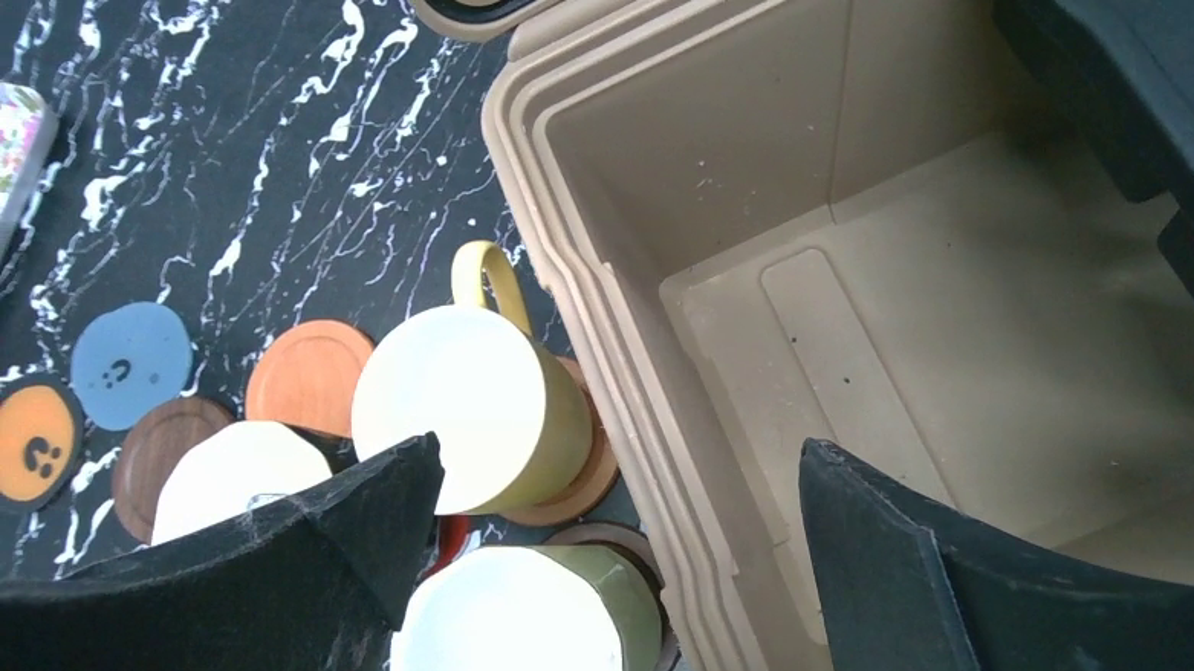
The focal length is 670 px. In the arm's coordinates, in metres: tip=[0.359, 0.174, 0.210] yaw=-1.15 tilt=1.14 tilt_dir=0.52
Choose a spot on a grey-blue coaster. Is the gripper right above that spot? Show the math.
Grey-blue coaster: at (132, 352)
Where the gripper would land: (635, 463)
Offset right in the picture ≈ -0.368 m
Offset up in the picture ≈ 0.103 m
Picture right, in the arm's axes = (cos(yaw), sin(yaw)) = (cos(-1.15), sin(-1.15)) = (0.408, -0.913)
Picture up, in the arm's axes = (-sin(yaw), cos(yaw)) = (0.913, 0.408)
Move = offset right × picture right + offset up × picture up = -0.368 × (0.408, -0.913) + 0.103 × (0.913, 0.408) = (-0.056, 0.378) m
Target = tip + move = (0.359, 0.174) + (-0.056, 0.378) = (0.303, 0.552) m
Distance to move = √((-0.056)² + 0.378²) = 0.382 m
Lined up (within 0.02 m)? 0.382 ≥ 0.02, so no
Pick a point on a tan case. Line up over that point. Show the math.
Tan case: at (849, 263)
Where the gripper would land: (635, 463)
Offset right in the picture ≈ 0.077 m
Offset up in the picture ≈ 0.118 m
Picture right, in the arm's axes = (cos(yaw), sin(yaw)) = (cos(-1.15), sin(-1.15)) = (0.408, -0.913)
Picture up, in the arm's axes = (-sin(yaw), cos(yaw)) = (0.913, 0.408)
Move = offset right × picture right + offset up × picture up = 0.077 × (0.408, -0.913) + 0.118 × (0.913, 0.408) = (0.139, -0.022) m
Target = tip + move = (0.359, 0.174) + (0.139, -0.022) = (0.498, 0.152) m
Distance to move = √(0.139² + (-0.022)²) = 0.141 m
Already lined up (within 0.02 m)? 0.141 ≥ 0.02, so no
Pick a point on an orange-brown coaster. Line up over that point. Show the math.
Orange-brown coaster: at (587, 489)
Where the gripper would land: (635, 463)
Offset right in the picture ≈ -0.061 m
Offset up in the picture ≈ 0.008 m, after correcting for the viewing angle (in raw pixels, the point is below the landing spot)
Picture right, in the arm's axes = (cos(yaw), sin(yaw)) = (cos(-1.15), sin(-1.15)) = (0.408, -0.913)
Picture up, in the arm's axes = (-sin(yaw), cos(yaw)) = (0.913, 0.408)
Move = offset right × picture right + offset up × picture up = -0.061 × (0.408, -0.913) + 0.008 × (0.913, 0.408) = (-0.018, 0.059) m
Target = tip + move = (0.359, 0.174) + (-0.018, 0.059) = (0.341, 0.233) m
Distance to move = √((-0.018)² + 0.059²) = 0.062 m
Already lined up (within 0.02 m)? 0.062 ≥ 0.02, so no
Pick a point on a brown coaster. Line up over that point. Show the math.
Brown coaster: at (187, 419)
Where the gripper would land: (635, 463)
Offset right in the picture ≈ -0.313 m
Offset up in the picture ≈ 0.056 m
Picture right, in the arm's axes = (cos(yaw), sin(yaw)) = (cos(-1.15), sin(-1.15)) = (0.408, -0.913)
Picture up, in the arm's axes = (-sin(yaw), cos(yaw)) = (0.913, 0.408)
Move = offset right × picture right + offset up × picture up = -0.313 × (0.408, -0.913) + 0.056 × (0.913, 0.408) = (-0.077, 0.309) m
Target = tip + move = (0.359, 0.174) + (-0.077, 0.309) = (0.282, 0.483) m
Distance to move = √((-0.077)² + 0.309²) = 0.318 m
Already lined up (within 0.02 m)? 0.318 ≥ 0.02, so no
